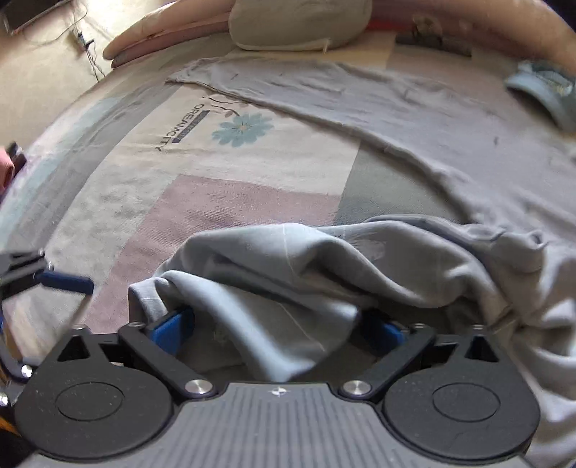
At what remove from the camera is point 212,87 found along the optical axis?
399 mm

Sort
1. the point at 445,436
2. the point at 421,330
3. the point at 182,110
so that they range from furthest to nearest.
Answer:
the point at 182,110 → the point at 421,330 → the point at 445,436

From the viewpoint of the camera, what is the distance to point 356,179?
222 millimetres

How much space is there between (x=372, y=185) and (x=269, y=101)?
0.206m

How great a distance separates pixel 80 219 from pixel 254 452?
0.404 metres

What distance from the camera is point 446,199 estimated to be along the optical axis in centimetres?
18.6

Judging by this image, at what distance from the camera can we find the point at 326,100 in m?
0.293

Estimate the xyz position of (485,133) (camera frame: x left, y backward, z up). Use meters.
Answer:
(-0.224, -0.208, 0.123)

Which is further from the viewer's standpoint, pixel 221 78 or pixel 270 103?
pixel 221 78

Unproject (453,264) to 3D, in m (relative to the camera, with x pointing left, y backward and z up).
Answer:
(-0.083, -0.108, -0.008)

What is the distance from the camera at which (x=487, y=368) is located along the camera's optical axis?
51 mm

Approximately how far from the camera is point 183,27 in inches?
26.57

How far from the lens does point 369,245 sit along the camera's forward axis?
126 mm

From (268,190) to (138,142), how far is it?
10.92 inches

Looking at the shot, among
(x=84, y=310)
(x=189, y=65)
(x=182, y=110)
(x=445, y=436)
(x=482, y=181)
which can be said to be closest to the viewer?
(x=445, y=436)

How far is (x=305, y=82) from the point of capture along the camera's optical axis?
1.092 feet

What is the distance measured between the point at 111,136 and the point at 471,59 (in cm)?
70.3

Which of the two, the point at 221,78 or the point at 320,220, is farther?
the point at 221,78

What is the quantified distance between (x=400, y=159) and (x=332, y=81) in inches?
7.20

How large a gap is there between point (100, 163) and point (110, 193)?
0.125 m

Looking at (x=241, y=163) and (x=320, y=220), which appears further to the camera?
(x=241, y=163)

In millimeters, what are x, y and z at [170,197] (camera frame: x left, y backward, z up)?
(118, -275, 54)

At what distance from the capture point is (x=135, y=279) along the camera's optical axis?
0.230m
